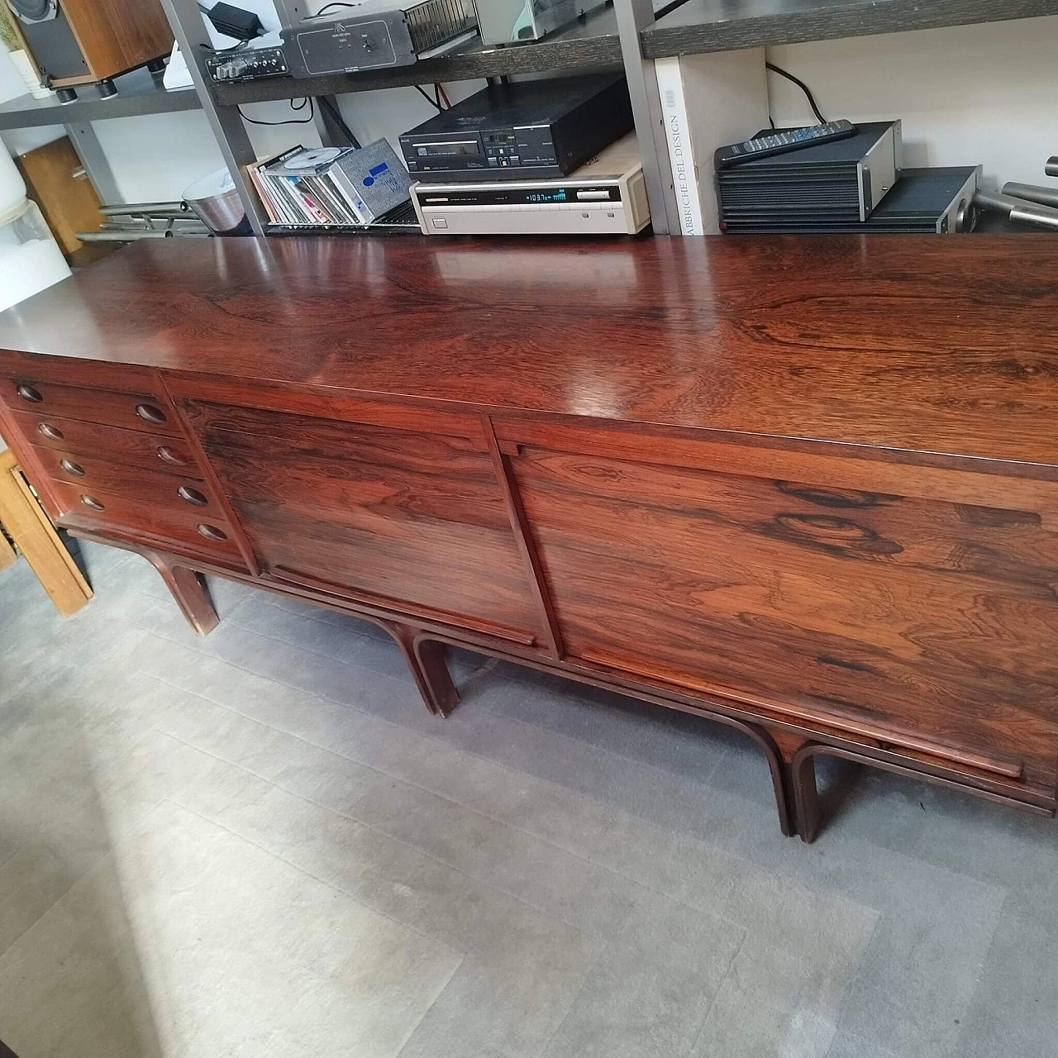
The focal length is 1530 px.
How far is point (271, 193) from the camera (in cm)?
312.8
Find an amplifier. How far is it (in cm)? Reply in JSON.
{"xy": [903, 207], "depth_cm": 243.6}
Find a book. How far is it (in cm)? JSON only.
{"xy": [707, 121], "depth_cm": 251.7}
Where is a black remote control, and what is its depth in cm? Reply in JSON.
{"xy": [782, 143], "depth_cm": 249.7}
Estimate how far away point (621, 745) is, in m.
2.752
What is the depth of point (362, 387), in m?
2.374
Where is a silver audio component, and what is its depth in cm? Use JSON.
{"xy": [543, 201], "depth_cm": 261.1}
